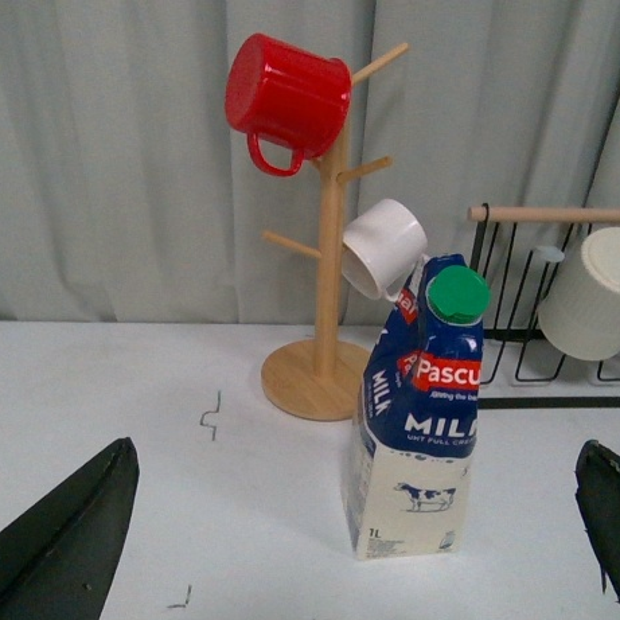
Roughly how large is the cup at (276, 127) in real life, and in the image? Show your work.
True size: about 8.4 cm
Endpoints: (262, 169), (302, 50)
Size in the image = sqrt((302 - 262)^2 + (169 - 50)^2) = 126 px
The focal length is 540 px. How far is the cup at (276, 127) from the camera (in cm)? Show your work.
Depth = focal length * true size / size in the image = 540 * 8.4 / 126 = 36.0 cm
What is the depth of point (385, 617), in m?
0.340
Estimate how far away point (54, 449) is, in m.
0.459
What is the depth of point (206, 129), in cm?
49.3
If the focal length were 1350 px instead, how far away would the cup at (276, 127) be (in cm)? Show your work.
Depth = focal length * true size / size in the image = 1350 * 8.4 / 126 = 90.0 cm
